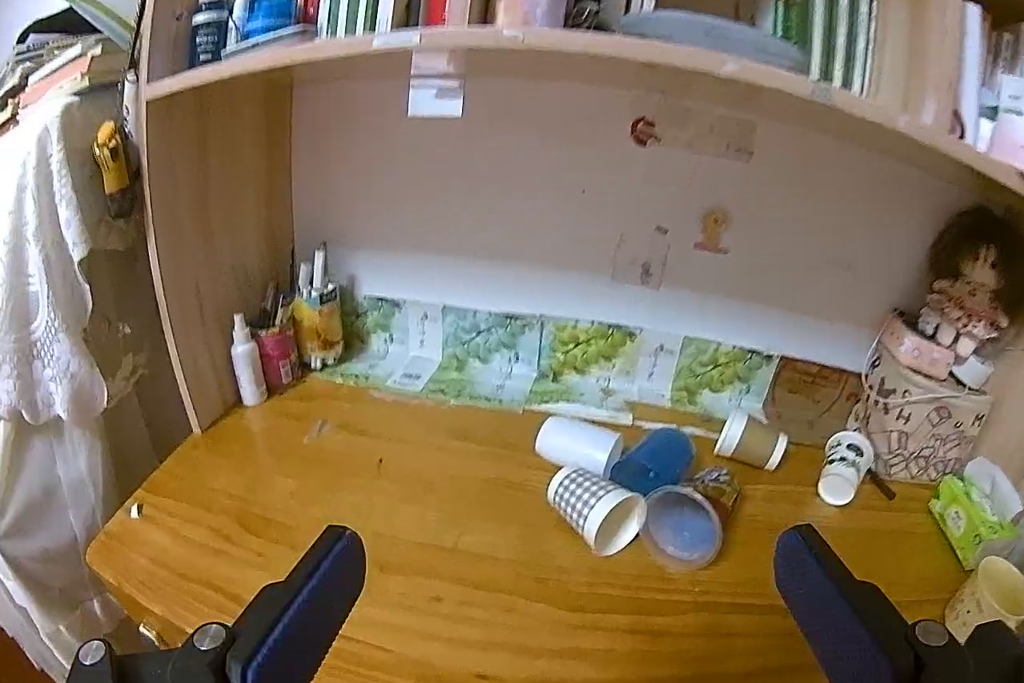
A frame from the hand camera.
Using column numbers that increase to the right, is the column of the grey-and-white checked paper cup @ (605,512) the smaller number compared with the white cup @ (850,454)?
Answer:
yes
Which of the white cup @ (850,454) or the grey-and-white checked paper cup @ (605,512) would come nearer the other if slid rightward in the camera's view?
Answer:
the grey-and-white checked paper cup
